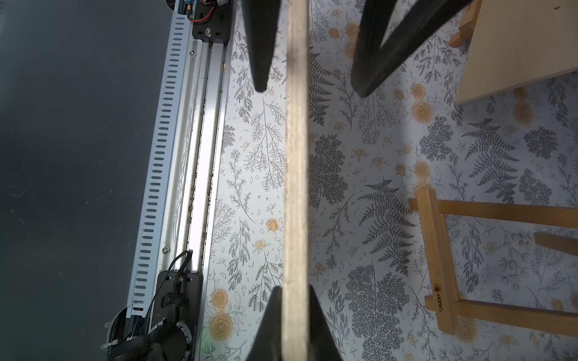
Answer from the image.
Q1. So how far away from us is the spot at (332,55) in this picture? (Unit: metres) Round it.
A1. 0.41 m.

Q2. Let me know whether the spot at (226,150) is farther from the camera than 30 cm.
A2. Yes.

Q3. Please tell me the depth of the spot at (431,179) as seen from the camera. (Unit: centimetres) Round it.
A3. 38 cm.

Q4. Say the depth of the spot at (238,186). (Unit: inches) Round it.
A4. 14 in.

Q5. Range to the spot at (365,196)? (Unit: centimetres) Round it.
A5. 37 cm.

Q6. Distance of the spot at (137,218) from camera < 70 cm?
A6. Yes.

